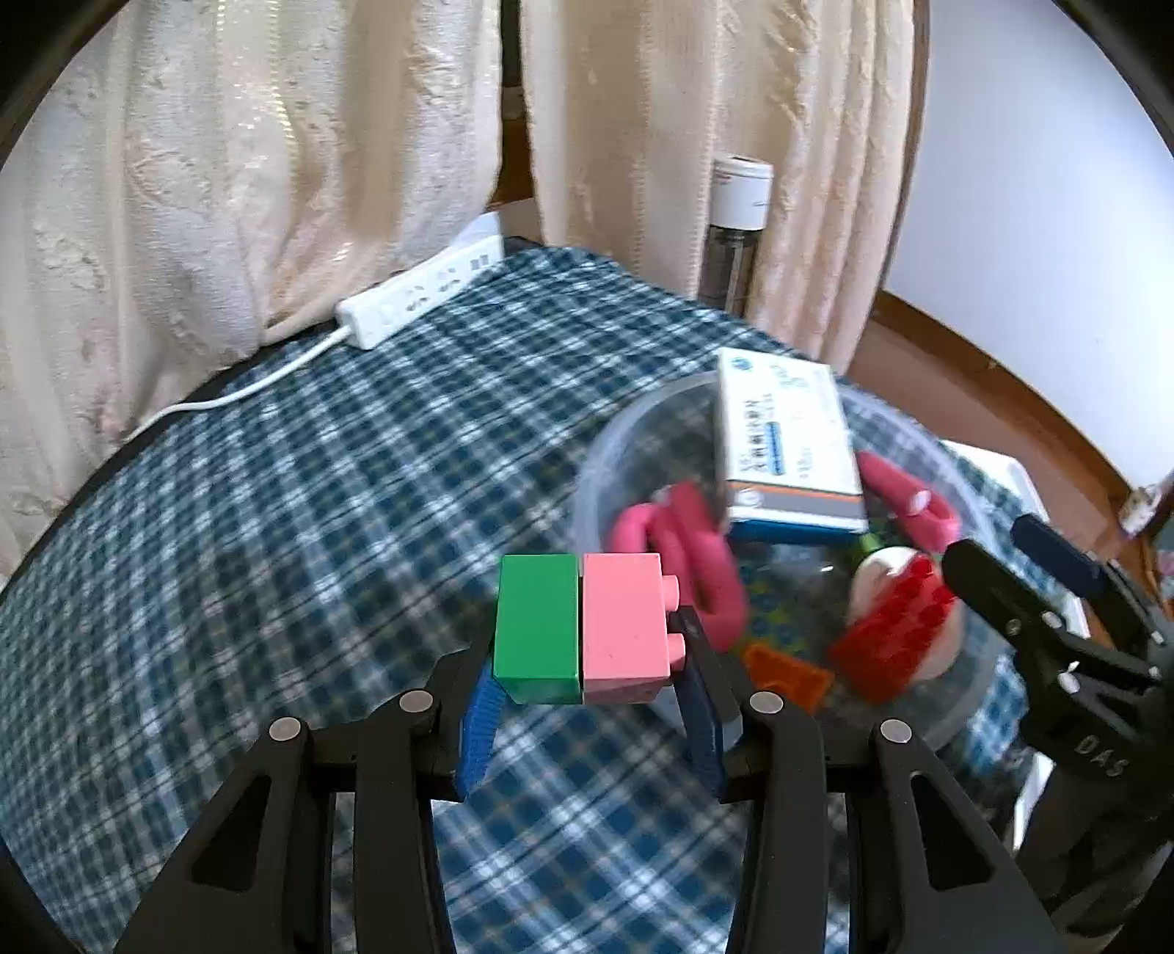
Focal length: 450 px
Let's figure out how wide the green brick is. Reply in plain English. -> I'd estimate 0.019 meters.
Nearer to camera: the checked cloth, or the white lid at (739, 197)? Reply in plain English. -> The checked cloth is the nearer one.
